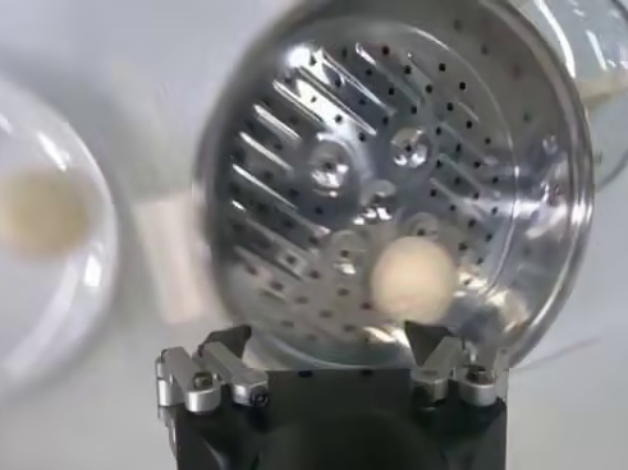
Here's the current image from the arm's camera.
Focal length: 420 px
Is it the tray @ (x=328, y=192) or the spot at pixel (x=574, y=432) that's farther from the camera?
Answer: the spot at pixel (x=574, y=432)
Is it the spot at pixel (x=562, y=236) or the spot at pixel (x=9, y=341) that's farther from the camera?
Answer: the spot at pixel (x=9, y=341)
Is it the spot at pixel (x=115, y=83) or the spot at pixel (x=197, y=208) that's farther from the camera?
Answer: the spot at pixel (x=115, y=83)
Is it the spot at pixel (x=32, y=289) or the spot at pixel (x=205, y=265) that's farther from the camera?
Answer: the spot at pixel (x=32, y=289)
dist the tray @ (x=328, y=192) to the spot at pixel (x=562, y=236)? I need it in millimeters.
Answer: 200 mm
